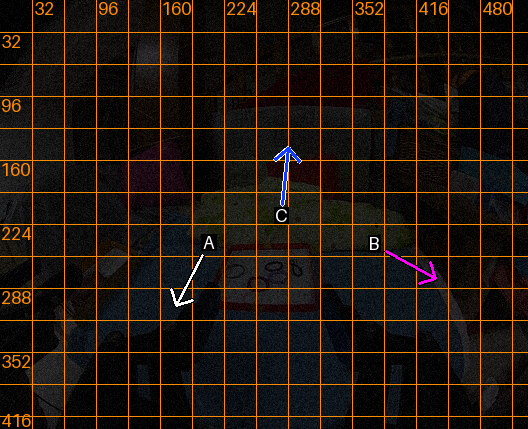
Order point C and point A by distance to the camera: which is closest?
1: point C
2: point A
2

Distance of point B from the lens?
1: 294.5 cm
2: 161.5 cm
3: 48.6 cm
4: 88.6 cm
3

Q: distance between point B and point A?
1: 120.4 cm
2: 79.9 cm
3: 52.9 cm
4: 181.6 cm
2

